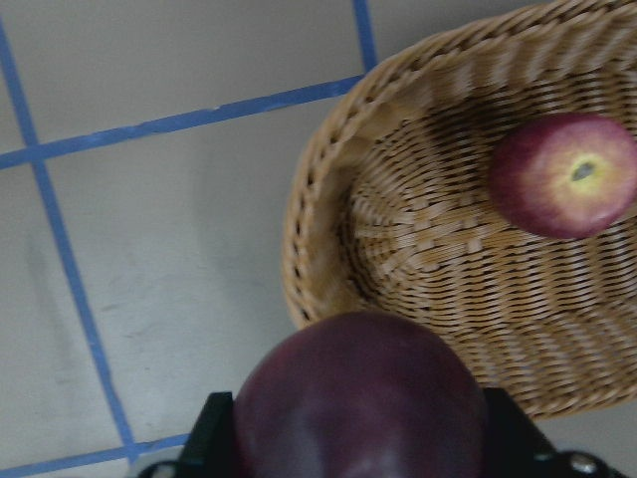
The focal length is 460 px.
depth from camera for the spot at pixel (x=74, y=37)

0.297 m

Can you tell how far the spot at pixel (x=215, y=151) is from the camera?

0.315 m

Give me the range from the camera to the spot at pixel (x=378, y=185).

0.316 m

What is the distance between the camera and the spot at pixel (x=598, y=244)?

0.328 m

